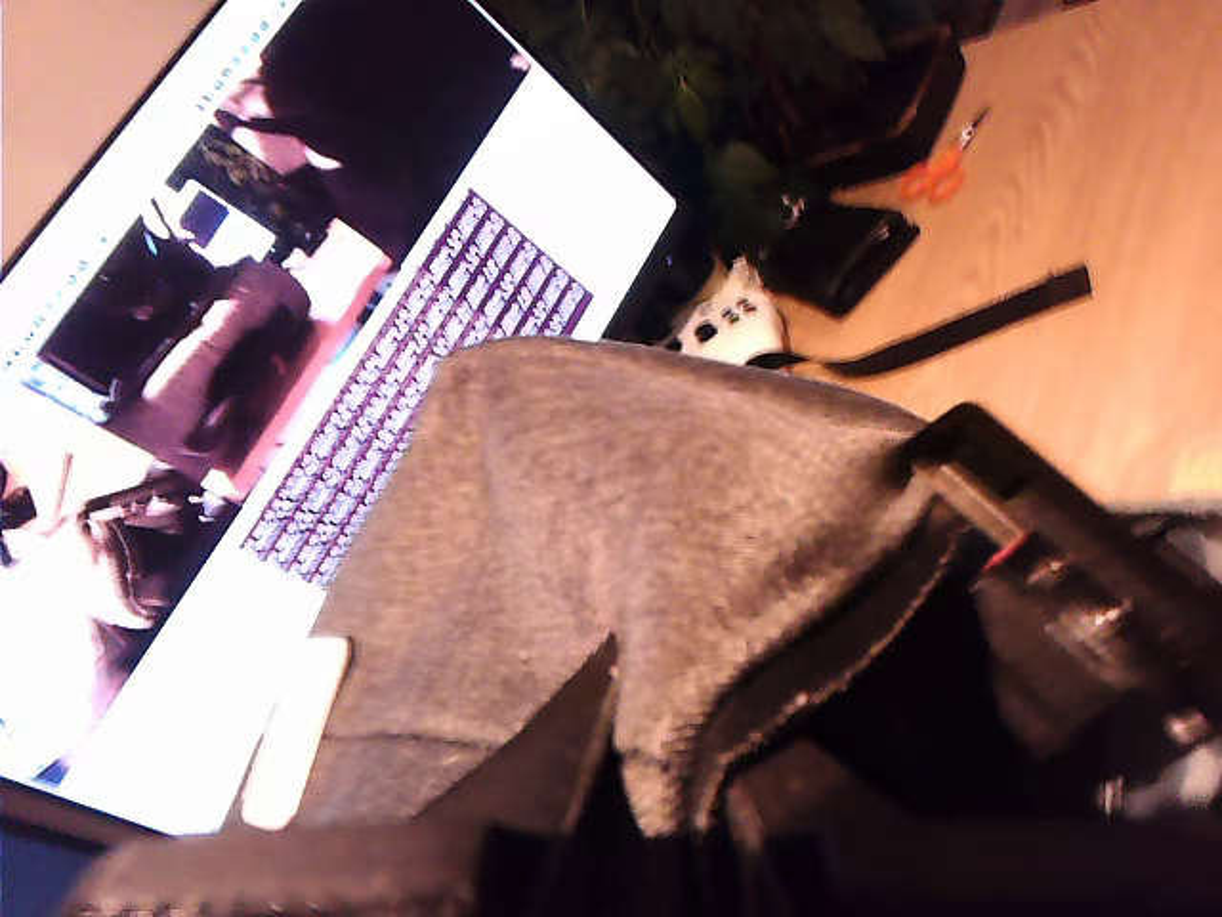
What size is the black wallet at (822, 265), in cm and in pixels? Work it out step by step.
Real span ≈ 8.6 cm
Opposite edges: (797, 297), (870, 209)
Span in the image = sqrt((870 - 797)^2 + (297 - 209)^2) = 114 px
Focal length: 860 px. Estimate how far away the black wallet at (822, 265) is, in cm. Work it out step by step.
Distance = focal length * real span / span in the image = 860 * 8.6 / 114 = 64.9 cm
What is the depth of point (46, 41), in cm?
46.2
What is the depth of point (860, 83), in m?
0.712
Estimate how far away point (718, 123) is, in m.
0.713
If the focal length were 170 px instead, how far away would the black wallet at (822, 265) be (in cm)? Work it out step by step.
Distance = focal length * real span / span in the image = 170 * 8.6 / 114 = 12.8 cm
